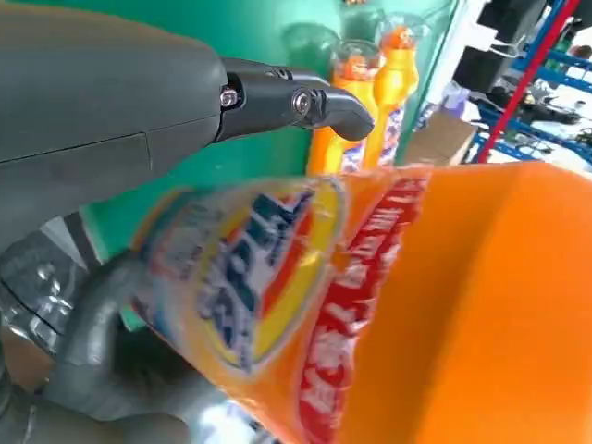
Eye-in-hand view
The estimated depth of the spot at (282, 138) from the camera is 0.488 m.
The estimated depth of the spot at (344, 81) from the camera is 0.467 m.
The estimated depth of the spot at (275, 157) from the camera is 0.497 m.
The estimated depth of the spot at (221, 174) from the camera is 0.411 m.
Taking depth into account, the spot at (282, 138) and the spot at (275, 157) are 0.026 m apart.
